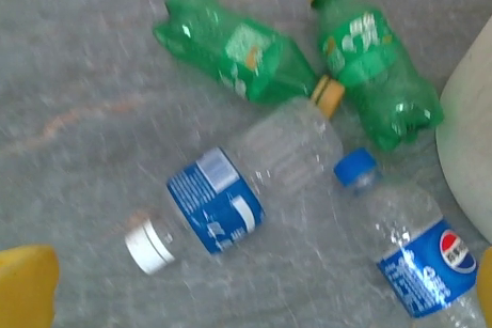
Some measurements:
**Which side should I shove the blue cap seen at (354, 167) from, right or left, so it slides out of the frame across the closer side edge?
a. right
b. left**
b. left

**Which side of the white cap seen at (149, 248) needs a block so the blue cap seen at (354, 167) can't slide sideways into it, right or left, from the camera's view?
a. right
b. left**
a. right

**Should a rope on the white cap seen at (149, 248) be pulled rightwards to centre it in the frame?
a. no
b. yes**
b. yes

